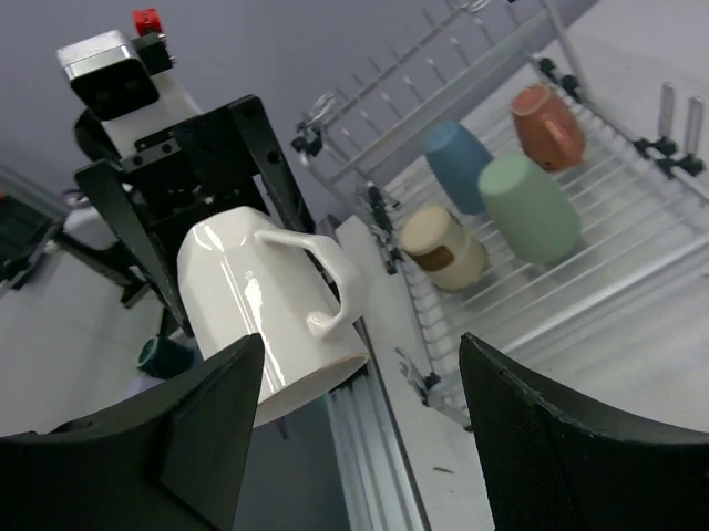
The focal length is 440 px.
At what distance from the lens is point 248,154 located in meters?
0.296

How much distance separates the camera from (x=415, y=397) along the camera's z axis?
535mm

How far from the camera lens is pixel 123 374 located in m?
2.646

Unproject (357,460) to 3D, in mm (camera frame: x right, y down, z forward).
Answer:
(-8, 233, 536)

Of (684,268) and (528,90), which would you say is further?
(528,90)

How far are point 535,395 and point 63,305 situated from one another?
3165 millimetres

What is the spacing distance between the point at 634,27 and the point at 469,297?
0.466m

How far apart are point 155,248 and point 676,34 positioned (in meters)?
0.683

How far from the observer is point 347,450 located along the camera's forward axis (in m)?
0.555

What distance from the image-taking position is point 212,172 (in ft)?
0.966

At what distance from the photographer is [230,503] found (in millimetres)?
115

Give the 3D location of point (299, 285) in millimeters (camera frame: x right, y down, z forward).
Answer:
(-33, 7, 227)

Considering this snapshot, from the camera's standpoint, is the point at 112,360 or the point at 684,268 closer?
the point at 684,268

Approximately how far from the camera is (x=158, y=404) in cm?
8.4

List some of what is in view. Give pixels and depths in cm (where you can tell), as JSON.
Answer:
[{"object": "brown cup", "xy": [547, 123], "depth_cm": 46.3}, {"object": "pale green cup", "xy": [528, 207], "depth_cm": 40.8}, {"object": "blue cup", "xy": [460, 166], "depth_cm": 51.7}, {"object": "cream-and-brown cup", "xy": [443, 247], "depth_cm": 47.0}, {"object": "rack", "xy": [620, 277]}]

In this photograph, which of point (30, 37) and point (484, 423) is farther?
point (30, 37)

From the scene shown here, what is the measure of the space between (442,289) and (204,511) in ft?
1.464

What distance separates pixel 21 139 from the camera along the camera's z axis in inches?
26.77
